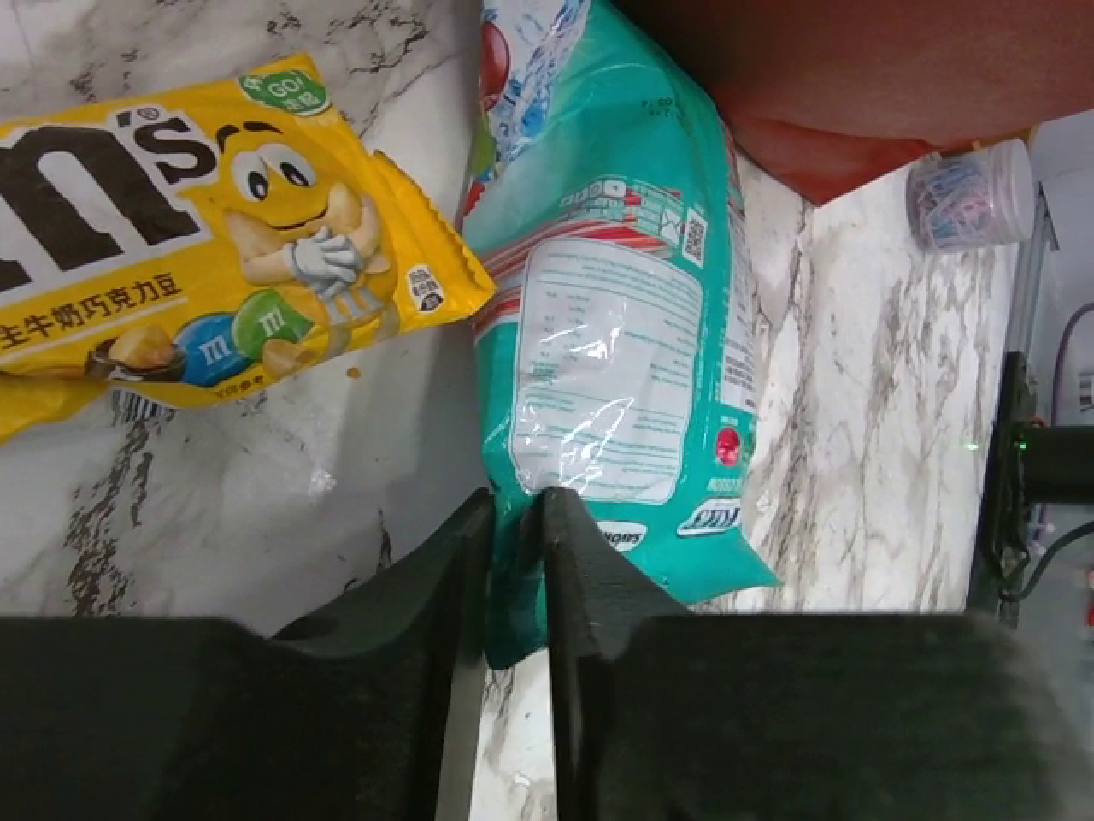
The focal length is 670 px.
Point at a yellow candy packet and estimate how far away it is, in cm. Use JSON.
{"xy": [207, 240], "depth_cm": 10.0}
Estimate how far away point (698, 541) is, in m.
0.173
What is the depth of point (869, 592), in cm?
34.6
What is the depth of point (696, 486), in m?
0.168
